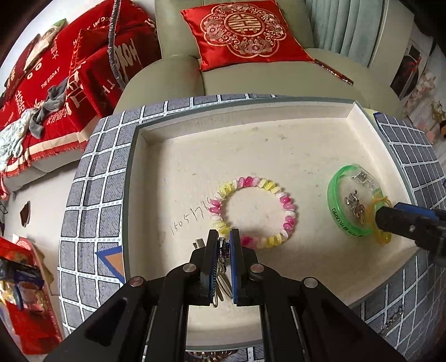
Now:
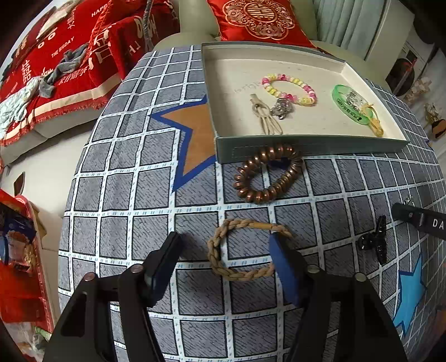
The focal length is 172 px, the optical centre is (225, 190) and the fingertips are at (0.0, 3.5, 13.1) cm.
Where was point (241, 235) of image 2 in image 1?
out of view
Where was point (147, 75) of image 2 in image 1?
[93, 169]
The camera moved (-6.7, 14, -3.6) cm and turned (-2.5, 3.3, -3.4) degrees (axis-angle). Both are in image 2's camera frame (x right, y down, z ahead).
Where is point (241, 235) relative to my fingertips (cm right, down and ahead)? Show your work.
Match in image 1: out of view, so can't triangulate
Estimated depth ≈ 12.5 cm
Right of the camera ≈ 1.3 cm
Down from the camera ≈ 3.4 cm
Offset = (right, down, depth) - fingertips = (1.3, 3.4, 12.5) - (0.0, 3.5, 13.1) = (1.3, -0.1, -0.6) cm
Would closing now pinch that exact spot? yes
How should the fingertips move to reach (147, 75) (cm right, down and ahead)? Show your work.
Match in image 1: (93, 169)
Lens distortion: too large to triangulate
Estimated depth ≈ 21.3 cm
Right of the camera ≈ -12.7 cm
Down from the camera ≈ -18.9 cm
Offset = (right, down, depth) - fingertips = (-12.7, -18.9, 21.3) - (0.0, 3.5, 13.1) = (-12.7, -22.4, 8.2) cm
Would closing now pinch that exact spot? no
